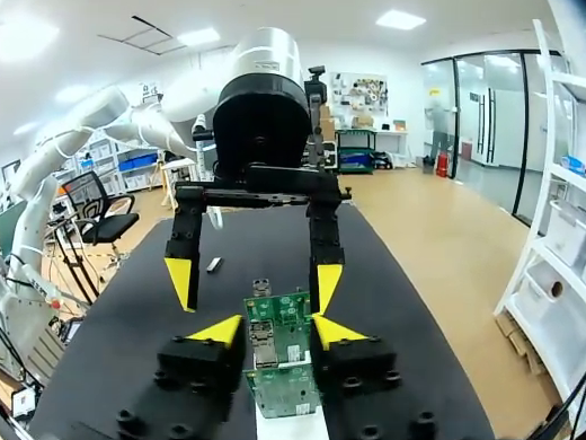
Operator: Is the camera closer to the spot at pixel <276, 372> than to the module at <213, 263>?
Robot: Yes.
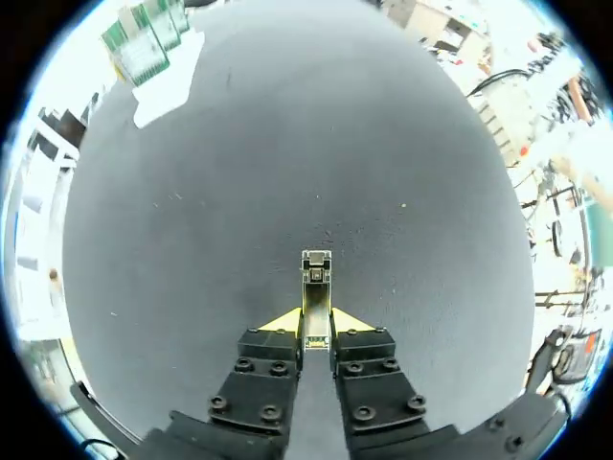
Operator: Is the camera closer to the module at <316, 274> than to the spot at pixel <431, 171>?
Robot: Yes.
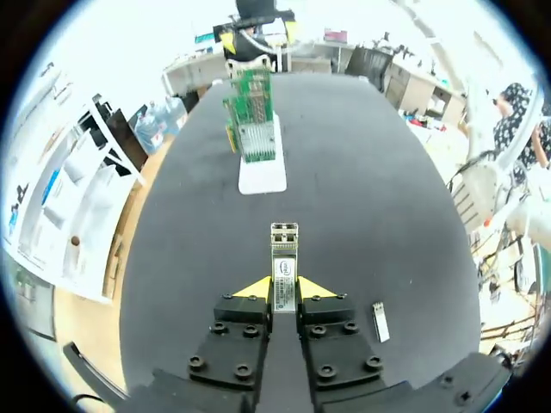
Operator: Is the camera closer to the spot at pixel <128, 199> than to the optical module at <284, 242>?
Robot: No.
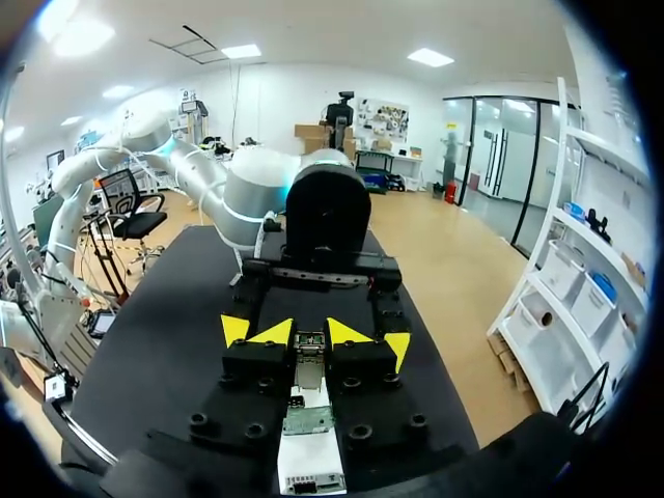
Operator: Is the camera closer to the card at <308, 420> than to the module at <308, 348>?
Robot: No.
